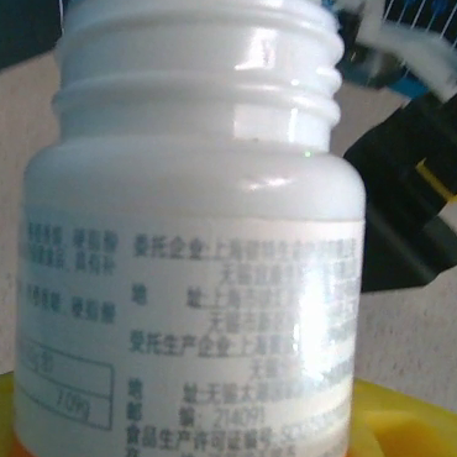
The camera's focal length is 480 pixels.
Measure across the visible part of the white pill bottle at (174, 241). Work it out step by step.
Real span ≈ 4.2 cm
Endpoints: (22, 236), (361, 249)
Span in the image = √((361 − 22)² + (249 − 236)²) = 339 px
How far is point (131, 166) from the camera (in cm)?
5.0
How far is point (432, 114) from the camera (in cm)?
19.9
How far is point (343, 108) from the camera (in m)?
0.57
